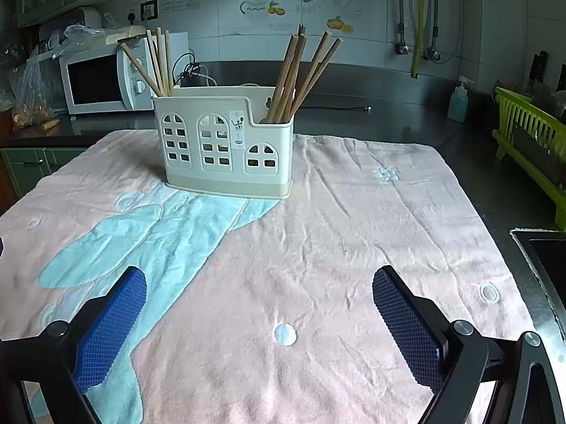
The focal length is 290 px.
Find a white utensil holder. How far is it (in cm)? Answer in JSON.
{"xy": [215, 152], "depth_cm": 38.2}
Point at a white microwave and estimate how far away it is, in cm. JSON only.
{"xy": [100, 81], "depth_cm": 84.4}
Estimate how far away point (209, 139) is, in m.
0.37
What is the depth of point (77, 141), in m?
0.78
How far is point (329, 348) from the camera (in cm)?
20.7
